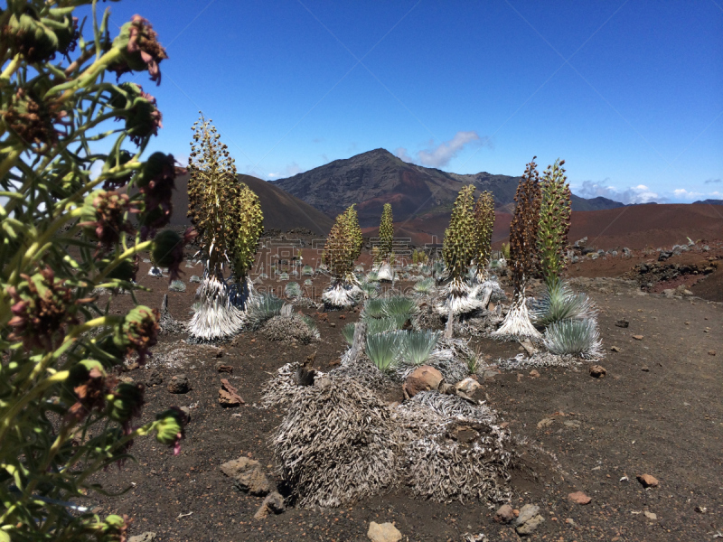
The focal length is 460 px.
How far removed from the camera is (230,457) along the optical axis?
10.5 ft

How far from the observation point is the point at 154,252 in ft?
2.64

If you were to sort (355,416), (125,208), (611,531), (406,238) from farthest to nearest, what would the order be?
(406,238)
(355,416)
(611,531)
(125,208)

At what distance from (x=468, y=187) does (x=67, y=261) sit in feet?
23.8

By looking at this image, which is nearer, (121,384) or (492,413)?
(121,384)

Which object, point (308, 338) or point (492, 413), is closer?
point (492, 413)

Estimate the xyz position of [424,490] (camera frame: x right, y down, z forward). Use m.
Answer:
(0.36, 1.27, 2.68)

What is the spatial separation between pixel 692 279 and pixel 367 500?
12190 millimetres

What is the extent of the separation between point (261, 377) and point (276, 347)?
1000 millimetres

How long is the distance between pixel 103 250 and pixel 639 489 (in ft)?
10.3

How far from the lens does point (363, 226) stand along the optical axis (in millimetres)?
52094

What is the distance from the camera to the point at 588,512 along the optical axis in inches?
99.0

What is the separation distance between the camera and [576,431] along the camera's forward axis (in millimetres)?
3531

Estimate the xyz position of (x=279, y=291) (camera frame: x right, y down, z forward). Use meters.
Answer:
(-2.16, 0.54, 12.27)

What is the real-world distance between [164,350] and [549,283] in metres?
5.23

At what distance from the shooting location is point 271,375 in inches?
195

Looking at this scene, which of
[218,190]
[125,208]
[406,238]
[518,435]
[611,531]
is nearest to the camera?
[125,208]

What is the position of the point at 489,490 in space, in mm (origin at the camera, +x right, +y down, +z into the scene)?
(729, 1255, 2652)

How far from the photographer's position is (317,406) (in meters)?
2.87

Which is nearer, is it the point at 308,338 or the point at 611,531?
the point at 611,531

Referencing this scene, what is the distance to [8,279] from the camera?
75 cm

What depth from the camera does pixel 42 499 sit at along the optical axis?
787 mm

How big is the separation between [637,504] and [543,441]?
80 cm
